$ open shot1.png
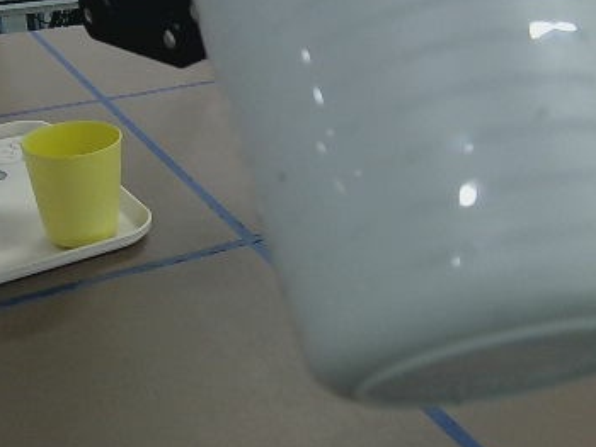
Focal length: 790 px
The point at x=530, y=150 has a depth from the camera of 4.0 inches.
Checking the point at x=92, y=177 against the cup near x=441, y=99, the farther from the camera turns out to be the point at x=92, y=177.
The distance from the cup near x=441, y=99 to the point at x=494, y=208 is 0.6 inches.
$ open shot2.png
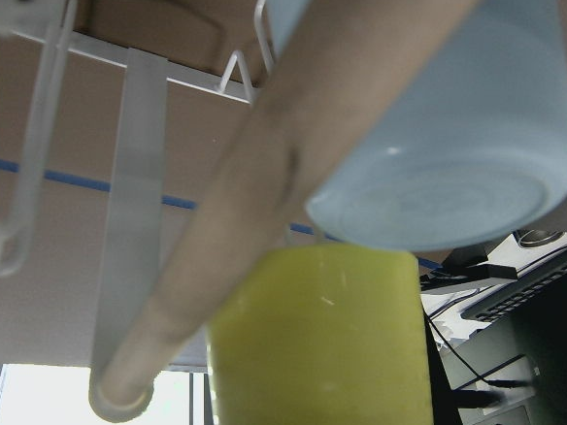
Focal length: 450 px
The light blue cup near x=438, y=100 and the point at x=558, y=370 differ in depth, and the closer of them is the light blue cup near x=438, y=100.
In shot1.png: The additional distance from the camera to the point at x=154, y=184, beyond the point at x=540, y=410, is 10.5 inches.
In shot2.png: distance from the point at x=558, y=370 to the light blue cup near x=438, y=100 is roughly 19.1 inches
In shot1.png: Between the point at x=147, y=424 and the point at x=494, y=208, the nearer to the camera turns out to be the point at x=494, y=208.
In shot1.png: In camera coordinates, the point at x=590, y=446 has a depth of 17.2 inches.
